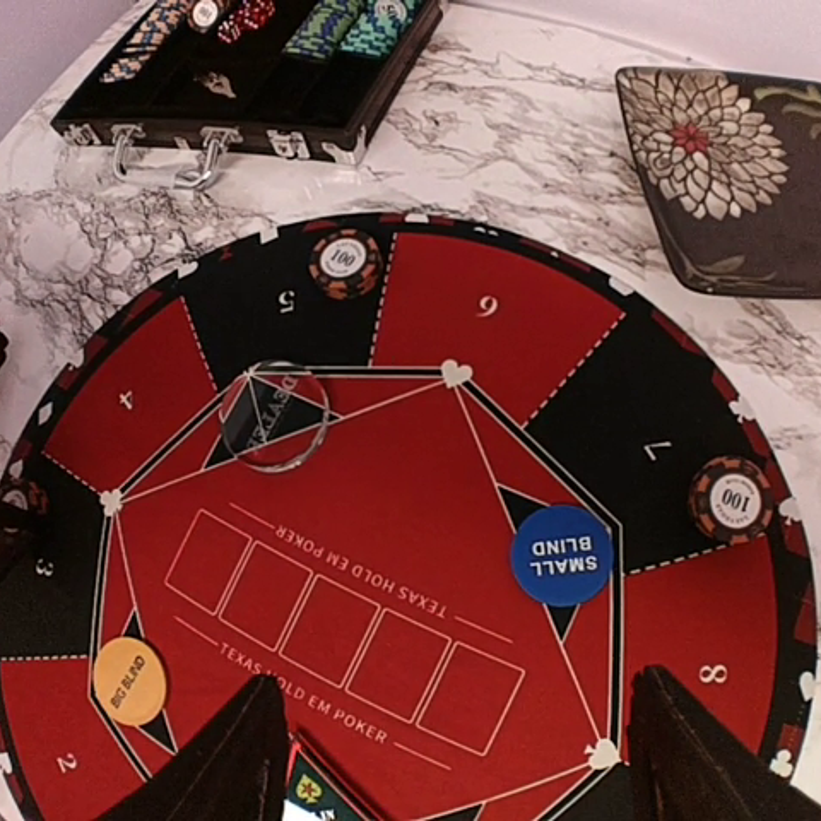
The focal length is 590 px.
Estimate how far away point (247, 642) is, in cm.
26.6
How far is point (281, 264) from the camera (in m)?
0.34
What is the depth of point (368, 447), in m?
0.30
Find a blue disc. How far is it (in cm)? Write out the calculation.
Pixel: (563, 555)
Endpoints: (512, 556), (613, 556)
Apparent span = 613 - 512 = 101 px
Actual span: about 4.8 cm
Distance from the camera = focal length * actual span / apparent span = 590 * 4.8 / 101 = 28.0 cm
